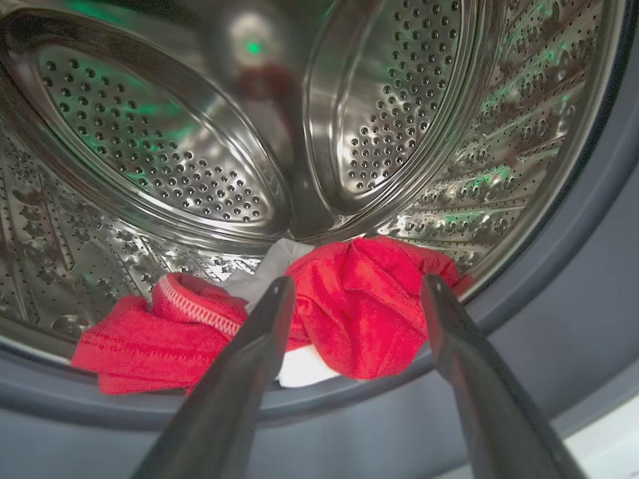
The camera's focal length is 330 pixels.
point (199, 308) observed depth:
17 centimeters
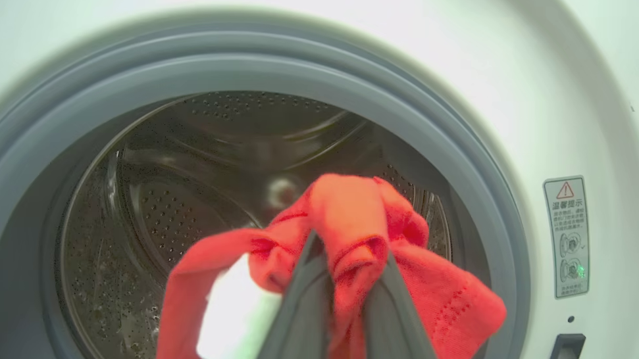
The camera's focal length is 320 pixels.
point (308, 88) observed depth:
16 centimeters
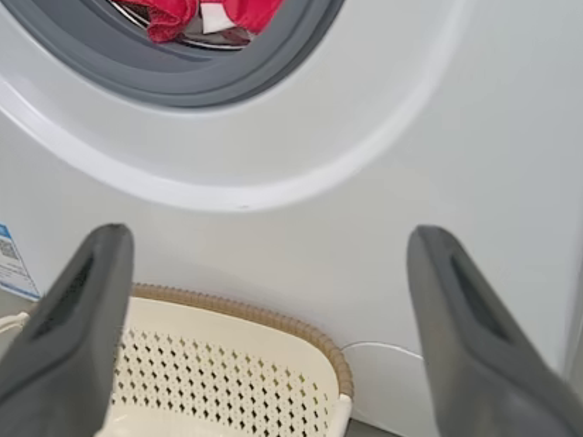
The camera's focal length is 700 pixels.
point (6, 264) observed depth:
76 centimeters
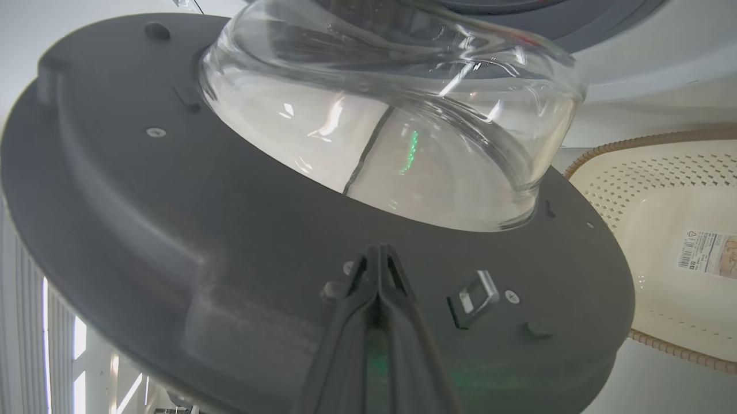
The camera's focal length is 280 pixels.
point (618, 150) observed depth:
38 centimeters
